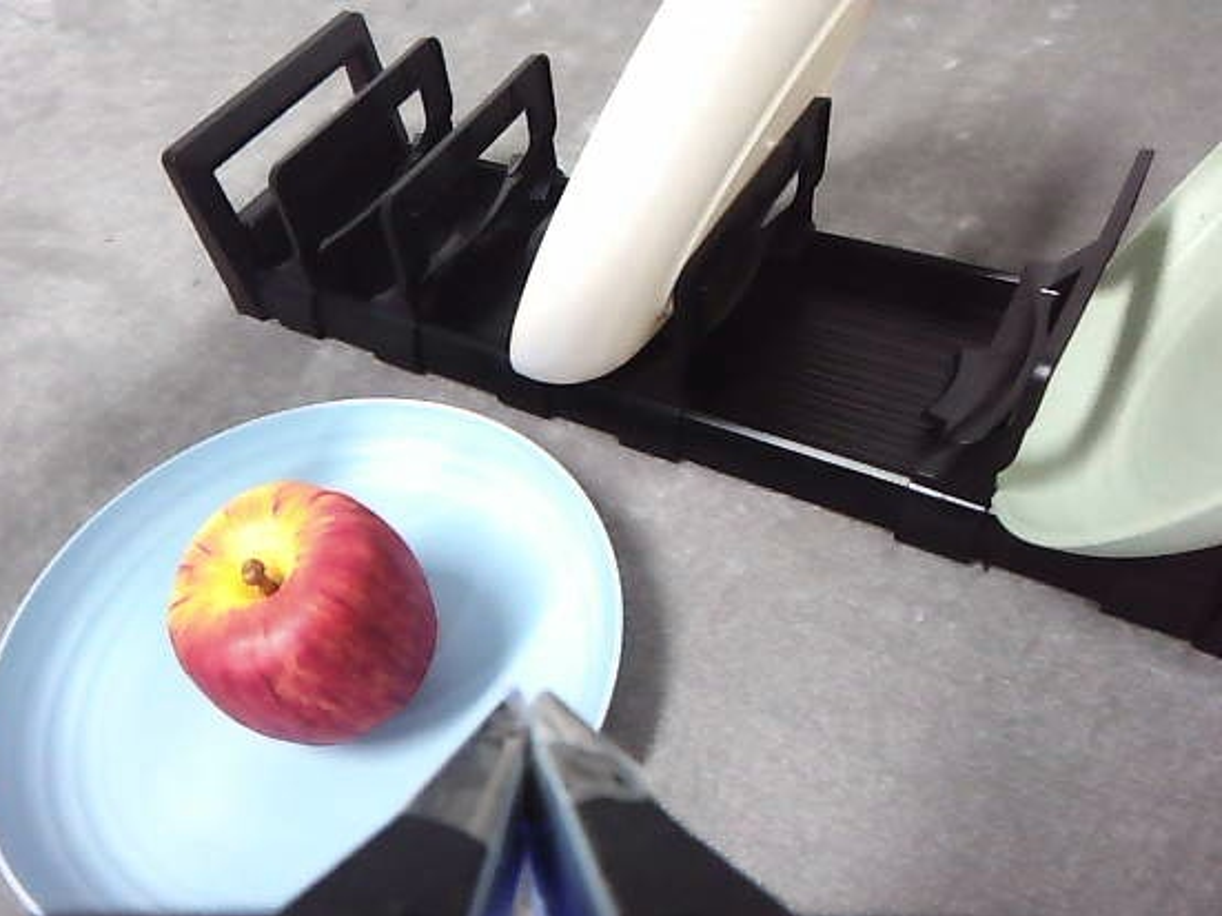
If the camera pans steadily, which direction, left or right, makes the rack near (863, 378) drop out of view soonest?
left
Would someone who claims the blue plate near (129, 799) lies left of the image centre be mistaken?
no
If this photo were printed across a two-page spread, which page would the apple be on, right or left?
left
